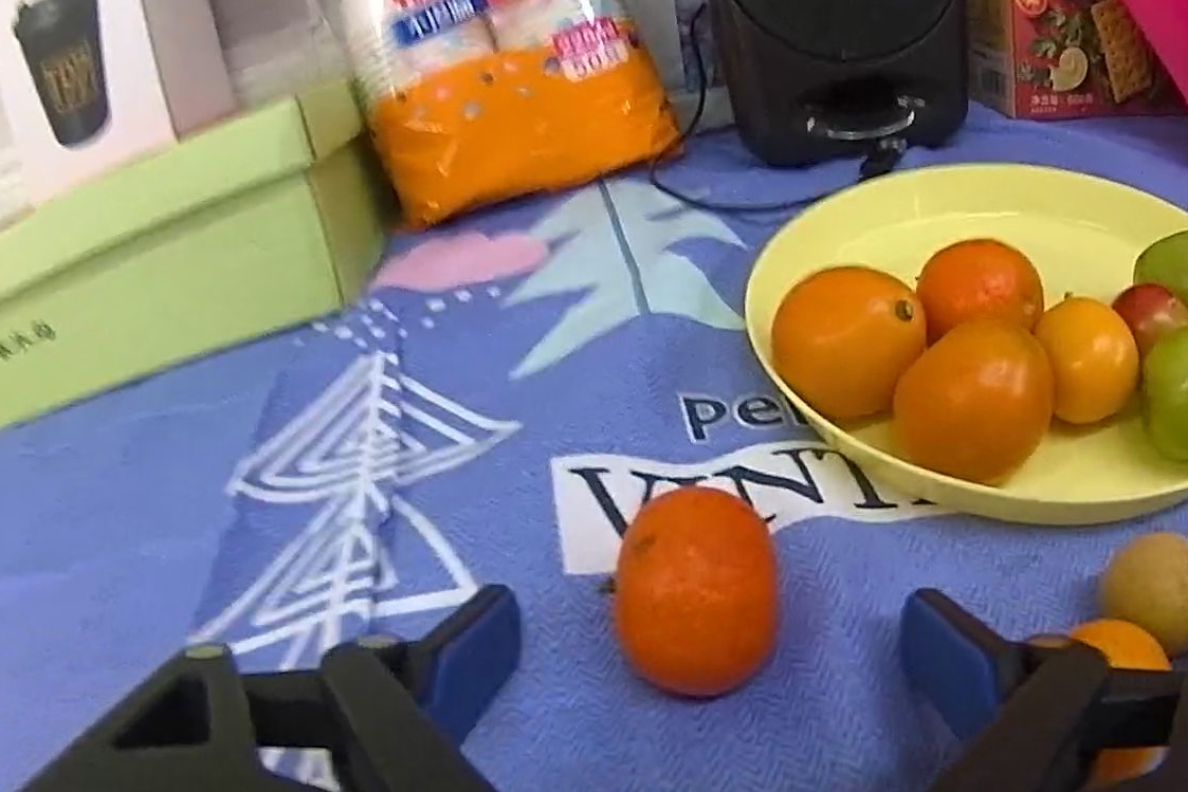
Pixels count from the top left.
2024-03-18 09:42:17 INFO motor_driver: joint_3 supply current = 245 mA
> From this photo, how wide is the mandarin at (694, 591)?
3.2 cm.
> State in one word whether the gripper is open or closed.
Open
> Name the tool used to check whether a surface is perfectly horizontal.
A spirit level
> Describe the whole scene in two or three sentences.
A gripper with blue pads is positioned around an orange fruit resting on a blue patterned cloth. To the right, a yellow plate holds several orange, red and green fruits, with a couple more fruits lying near the gripper. Behind them are a light green box, an orange and clear plastic package, a black device with a cable and a red box with crackers pictured on it.
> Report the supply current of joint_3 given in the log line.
245 mA
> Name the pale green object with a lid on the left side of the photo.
A cardboard box
> The mandarin at (694, 591) — depth?
14.3 cm.
